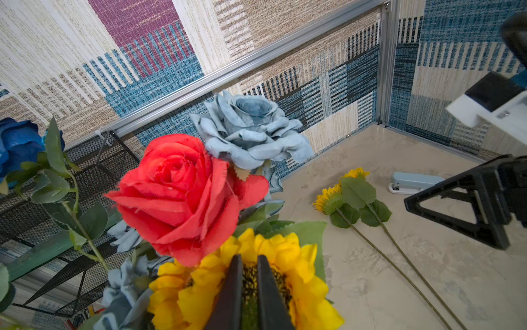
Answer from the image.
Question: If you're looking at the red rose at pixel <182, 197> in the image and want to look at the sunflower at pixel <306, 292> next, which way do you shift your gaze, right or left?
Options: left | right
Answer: right

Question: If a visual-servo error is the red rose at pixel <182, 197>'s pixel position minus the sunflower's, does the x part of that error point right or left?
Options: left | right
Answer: left

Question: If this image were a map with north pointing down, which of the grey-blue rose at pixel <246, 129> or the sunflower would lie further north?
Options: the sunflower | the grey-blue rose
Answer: the sunflower

